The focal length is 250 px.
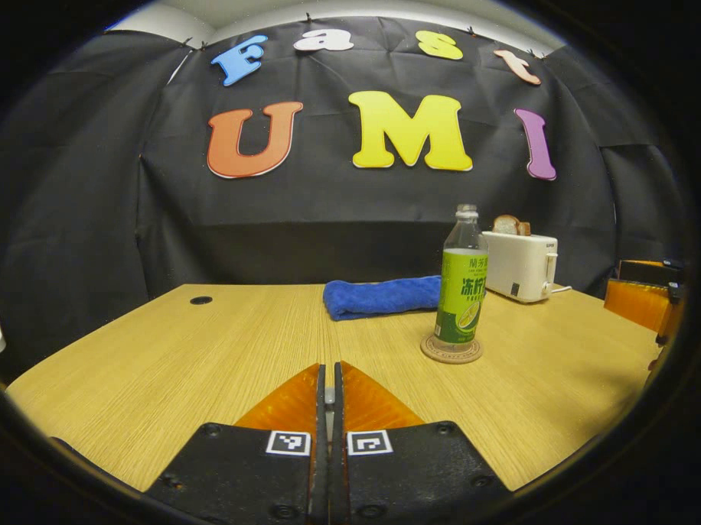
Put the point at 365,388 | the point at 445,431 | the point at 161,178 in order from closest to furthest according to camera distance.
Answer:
the point at 445,431
the point at 365,388
the point at 161,178

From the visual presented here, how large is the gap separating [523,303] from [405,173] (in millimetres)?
464

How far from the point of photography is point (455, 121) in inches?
22.51

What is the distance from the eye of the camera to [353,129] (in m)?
0.58

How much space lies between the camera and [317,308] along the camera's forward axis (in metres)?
0.45

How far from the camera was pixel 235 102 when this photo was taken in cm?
56.9

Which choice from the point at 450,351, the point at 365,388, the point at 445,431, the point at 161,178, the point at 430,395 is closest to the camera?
the point at 445,431

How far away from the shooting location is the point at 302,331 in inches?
13.58

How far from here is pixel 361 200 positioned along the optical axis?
1.973 feet

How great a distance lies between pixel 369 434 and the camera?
67mm

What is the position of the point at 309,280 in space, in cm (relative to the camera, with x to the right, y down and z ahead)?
(-10.6, 5.2, 62.7)

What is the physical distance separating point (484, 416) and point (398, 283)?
382 mm

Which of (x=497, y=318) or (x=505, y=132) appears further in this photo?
(x=505, y=132)

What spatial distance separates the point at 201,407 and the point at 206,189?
647mm

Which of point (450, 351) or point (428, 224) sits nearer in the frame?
point (450, 351)

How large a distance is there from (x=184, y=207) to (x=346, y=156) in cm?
49.5

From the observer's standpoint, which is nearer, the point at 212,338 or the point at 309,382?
the point at 309,382

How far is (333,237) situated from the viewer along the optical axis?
23.93 inches

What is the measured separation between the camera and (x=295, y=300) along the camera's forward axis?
0.48m

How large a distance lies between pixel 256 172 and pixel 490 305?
2.228ft

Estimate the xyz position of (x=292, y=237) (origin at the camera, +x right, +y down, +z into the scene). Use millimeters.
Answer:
(-146, -73, 603)

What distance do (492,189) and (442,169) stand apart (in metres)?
0.17

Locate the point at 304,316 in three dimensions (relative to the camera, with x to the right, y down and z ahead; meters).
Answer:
(-0.078, 0.106, 0.402)
